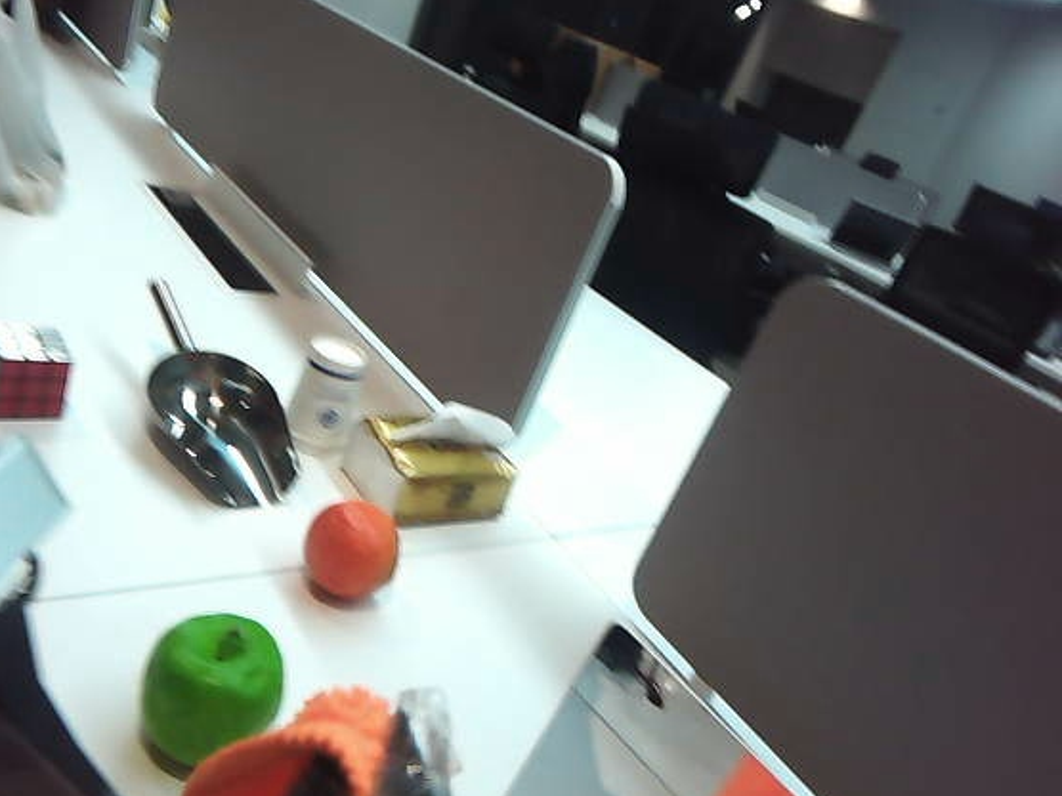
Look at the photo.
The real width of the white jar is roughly 6 cm.
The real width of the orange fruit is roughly 7 cm.
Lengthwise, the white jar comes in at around 11 cm.
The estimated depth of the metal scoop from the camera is 77 cm.
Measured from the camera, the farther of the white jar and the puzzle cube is the white jar.
